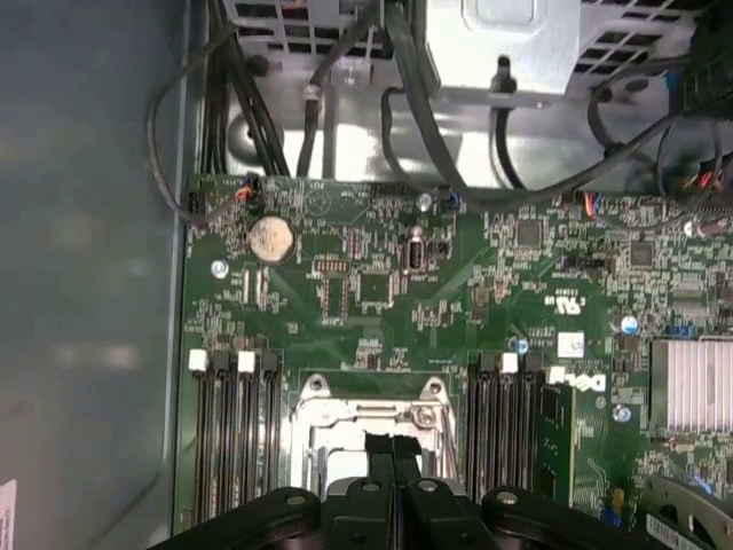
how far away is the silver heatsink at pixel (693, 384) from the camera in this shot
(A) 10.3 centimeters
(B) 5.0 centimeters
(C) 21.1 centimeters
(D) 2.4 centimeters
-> C
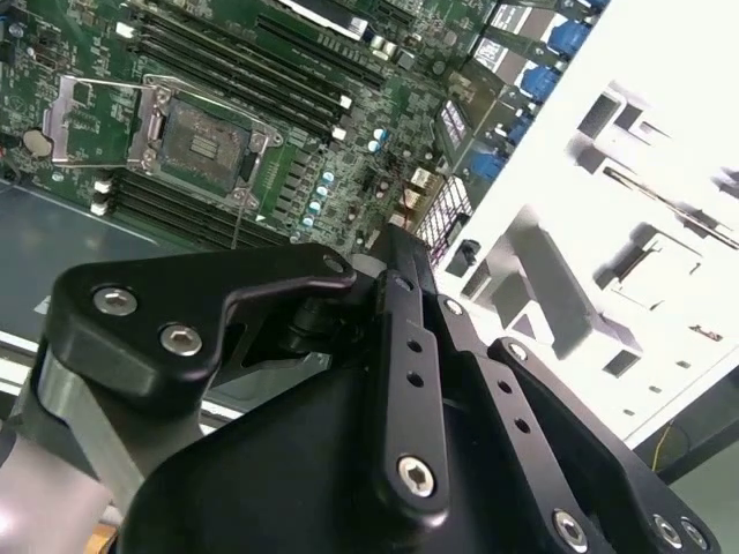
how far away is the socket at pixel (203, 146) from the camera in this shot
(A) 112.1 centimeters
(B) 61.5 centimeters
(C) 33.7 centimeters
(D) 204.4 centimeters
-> C
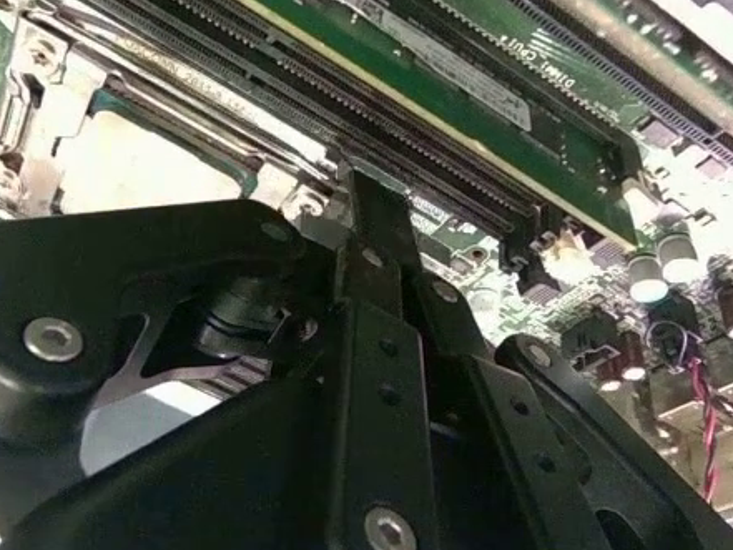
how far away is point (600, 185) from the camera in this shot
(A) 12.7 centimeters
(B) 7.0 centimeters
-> A
